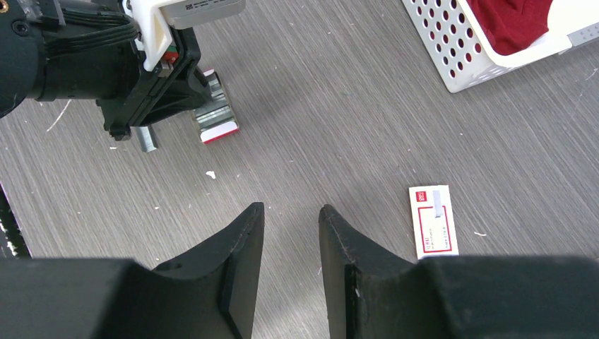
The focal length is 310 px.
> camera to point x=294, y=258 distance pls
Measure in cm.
about 29.5 centimetres
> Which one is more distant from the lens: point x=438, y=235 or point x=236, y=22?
point x=236, y=22
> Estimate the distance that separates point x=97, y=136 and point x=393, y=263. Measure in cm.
about 33.5 centimetres
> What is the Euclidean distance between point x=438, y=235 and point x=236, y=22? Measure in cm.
about 30.3 centimetres
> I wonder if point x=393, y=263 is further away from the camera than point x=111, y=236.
no
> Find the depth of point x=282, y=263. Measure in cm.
about 29.5 centimetres
